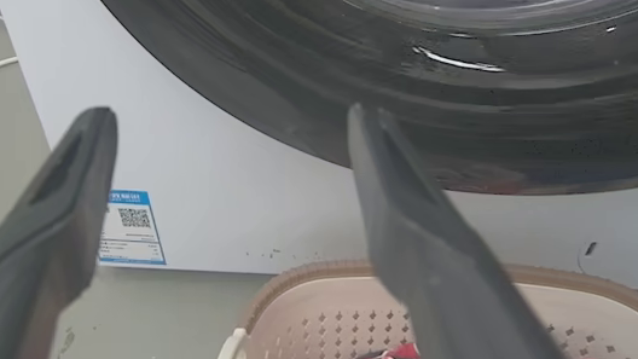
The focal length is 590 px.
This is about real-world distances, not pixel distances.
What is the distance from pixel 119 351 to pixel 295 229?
211 mm

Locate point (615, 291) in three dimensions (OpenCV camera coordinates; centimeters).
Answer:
(20.0, 7.5, 44.3)

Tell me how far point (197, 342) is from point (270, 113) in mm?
285

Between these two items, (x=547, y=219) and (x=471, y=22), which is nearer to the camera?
(x=471, y=22)

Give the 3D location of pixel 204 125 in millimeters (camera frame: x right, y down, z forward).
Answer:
(-88, -41, 446)

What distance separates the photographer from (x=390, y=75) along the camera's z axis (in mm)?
375

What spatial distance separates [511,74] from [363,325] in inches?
9.11

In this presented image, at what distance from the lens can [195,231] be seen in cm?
54.7

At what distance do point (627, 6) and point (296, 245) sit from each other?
0.325m

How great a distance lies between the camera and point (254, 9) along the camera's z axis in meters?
0.340

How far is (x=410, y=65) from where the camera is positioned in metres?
0.373

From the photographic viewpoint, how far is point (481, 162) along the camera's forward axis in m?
0.402

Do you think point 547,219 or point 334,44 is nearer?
point 334,44

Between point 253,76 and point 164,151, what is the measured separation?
138 millimetres

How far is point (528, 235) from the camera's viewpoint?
1.749 ft

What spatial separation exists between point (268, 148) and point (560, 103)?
0.205 m

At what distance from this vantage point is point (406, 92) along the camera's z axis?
380mm

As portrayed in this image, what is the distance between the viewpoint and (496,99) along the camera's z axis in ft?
1.247

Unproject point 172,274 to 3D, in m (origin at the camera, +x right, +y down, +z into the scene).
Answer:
(-0.155, 0.100, 0.627)

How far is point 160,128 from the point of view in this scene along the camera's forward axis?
0.451m

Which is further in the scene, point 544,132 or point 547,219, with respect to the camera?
point 547,219
